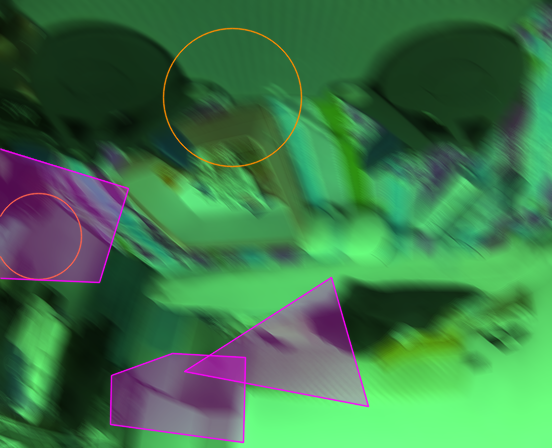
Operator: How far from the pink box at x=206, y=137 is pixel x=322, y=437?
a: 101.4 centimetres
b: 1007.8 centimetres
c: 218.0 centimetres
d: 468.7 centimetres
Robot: c: 218.0 centimetres
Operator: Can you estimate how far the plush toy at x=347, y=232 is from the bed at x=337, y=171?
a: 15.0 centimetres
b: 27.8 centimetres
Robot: a: 15.0 centimetres
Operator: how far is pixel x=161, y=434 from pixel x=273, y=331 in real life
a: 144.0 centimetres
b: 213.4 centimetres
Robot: a: 144.0 centimetres
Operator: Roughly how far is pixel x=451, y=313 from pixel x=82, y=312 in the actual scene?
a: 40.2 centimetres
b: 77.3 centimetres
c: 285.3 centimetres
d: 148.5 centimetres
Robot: c: 285.3 centimetres
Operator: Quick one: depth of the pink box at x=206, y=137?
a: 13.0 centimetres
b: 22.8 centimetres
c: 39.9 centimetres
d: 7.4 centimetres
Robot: c: 39.9 centimetres
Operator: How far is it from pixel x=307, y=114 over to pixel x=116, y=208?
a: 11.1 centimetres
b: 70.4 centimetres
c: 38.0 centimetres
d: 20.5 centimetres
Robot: b: 70.4 centimetres
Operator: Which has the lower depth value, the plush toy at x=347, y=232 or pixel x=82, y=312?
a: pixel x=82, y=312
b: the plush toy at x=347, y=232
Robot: b: the plush toy at x=347, y=232
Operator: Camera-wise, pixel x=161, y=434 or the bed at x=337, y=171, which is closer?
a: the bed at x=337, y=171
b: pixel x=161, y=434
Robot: a: the bed at x=337, y=171
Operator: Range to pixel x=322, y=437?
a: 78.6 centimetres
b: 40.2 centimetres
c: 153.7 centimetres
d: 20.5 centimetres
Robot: c: 153.7 centimetres
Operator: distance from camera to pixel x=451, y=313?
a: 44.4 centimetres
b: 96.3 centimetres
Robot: b: 96.3 centimetres
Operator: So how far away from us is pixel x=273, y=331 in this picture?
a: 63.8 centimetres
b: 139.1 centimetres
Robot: b: 139.1 centimetres
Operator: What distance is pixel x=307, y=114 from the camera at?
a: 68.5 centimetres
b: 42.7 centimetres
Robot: b: 42.7 centimetres
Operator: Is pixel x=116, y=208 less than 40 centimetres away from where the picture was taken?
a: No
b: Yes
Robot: a: No
